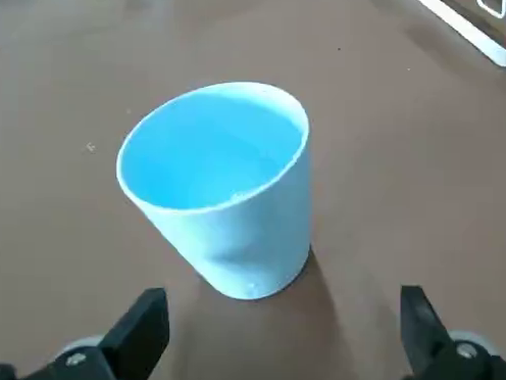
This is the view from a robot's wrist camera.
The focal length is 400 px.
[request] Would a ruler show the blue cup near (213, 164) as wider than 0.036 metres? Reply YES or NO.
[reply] YES.
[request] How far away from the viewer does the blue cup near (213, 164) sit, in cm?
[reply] Approx. 19.8 centimetres.
